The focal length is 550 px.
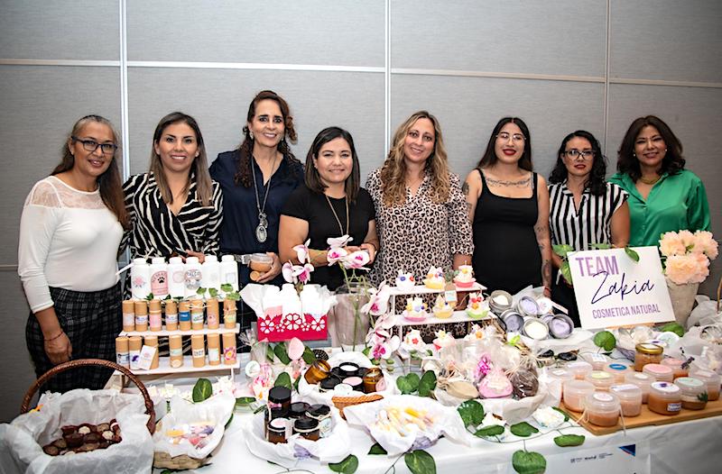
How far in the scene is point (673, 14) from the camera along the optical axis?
3754mm

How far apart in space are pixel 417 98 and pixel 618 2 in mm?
1563

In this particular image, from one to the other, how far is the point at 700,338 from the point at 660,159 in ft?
5.11

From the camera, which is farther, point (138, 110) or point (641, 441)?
point (138, 110)

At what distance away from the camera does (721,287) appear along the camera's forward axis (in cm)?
218

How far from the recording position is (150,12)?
304cm

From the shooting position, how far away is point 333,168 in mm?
2574

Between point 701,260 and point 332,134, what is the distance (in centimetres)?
167

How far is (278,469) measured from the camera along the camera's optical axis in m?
1.41

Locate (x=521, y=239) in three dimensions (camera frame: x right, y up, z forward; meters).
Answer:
(0.88, -0.01, 2.99)

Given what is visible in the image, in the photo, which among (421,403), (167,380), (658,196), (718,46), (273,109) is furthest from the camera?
(718,46)

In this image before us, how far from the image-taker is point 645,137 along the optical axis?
325cm

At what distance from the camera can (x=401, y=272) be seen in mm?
2209

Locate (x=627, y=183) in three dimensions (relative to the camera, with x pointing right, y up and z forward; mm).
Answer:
(1623, 327, 3316)

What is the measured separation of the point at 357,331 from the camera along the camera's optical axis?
206cm

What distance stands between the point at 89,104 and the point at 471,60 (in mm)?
2297

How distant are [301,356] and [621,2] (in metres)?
3.31

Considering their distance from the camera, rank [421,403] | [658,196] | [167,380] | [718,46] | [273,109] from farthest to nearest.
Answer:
[718,46]
[658,196]
[273,109]
[167,380]
[421,403]

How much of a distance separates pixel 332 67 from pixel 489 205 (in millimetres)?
1258

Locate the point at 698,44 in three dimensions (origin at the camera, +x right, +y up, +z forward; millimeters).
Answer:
(2367, 1349, 3816)

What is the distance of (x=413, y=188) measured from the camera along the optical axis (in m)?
2.77

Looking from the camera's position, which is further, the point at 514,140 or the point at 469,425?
the point at 514,140

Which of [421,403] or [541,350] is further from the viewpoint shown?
[541,350]
